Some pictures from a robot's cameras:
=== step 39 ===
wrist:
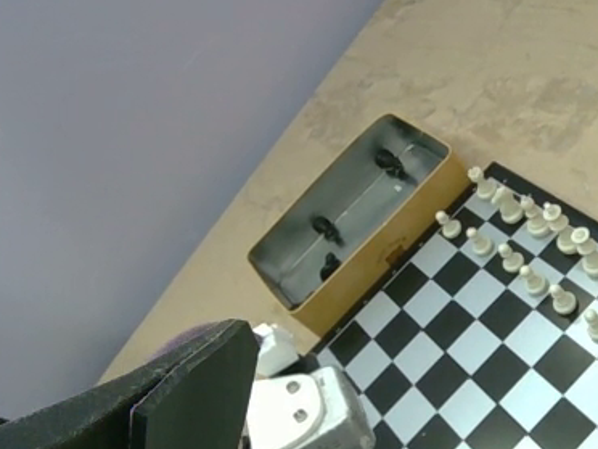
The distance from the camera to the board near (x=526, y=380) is 42.9 cm.
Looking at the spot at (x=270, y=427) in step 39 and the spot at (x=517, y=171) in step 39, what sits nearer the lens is the spot at (x=270, y=427) in step 39.
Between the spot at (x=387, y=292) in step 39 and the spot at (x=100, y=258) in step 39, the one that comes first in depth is the spot at (x=387, y=292) in step 39.
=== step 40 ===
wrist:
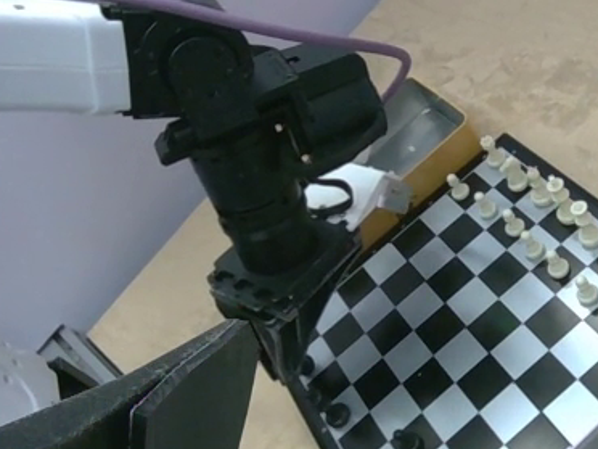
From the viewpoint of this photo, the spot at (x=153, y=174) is 85.7 cm away.
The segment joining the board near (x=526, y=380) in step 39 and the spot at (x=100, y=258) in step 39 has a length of 51.0 cm.
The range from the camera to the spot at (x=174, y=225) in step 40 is 88.9 cm.
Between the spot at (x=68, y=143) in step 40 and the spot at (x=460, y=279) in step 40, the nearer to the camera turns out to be the spot at (x=460, y=279) in step 40.
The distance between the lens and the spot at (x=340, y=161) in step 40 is 45.8 cm.
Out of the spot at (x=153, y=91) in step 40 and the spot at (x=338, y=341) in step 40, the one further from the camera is the spot at (x=338, y=341) in step 40.
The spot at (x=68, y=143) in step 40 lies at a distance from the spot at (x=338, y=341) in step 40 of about 38.8 cm.
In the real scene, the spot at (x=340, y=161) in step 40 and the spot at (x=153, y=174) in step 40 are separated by 44.0 cm, point to point.
